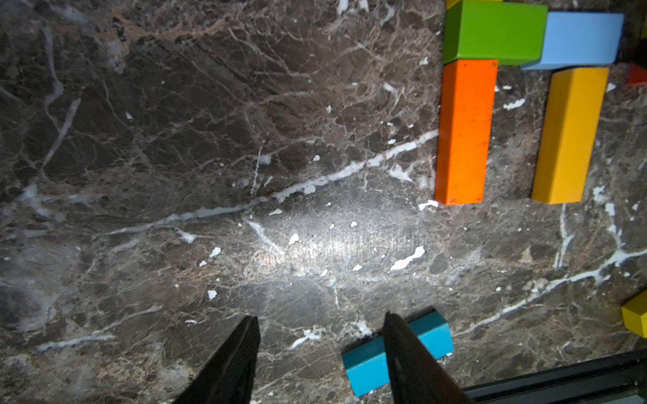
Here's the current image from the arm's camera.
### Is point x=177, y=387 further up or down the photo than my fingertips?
Point x=177, y=387 is further down in the photo.

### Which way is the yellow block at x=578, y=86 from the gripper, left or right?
Pretty sure it's right.

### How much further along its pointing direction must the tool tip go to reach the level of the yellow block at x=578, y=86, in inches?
Close to 4.3 inches.

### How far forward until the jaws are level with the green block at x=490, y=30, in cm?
The green block at x=490, y=30: 10.5 centimeters.

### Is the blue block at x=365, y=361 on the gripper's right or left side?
Right, judging by the image.

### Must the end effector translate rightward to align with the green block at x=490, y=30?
Yep.

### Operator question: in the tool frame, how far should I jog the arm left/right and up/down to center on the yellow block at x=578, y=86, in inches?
Shift 7.1 inches right and 3.2 inches up.

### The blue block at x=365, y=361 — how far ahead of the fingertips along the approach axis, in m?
Approx. 0.043 meters.

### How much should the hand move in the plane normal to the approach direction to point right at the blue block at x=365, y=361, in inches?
You'd move 1.5 inches right and 4.0 inches down.

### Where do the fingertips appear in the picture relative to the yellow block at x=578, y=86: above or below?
In the picture, the fingertips are below the yellow block at x=578, y=86.

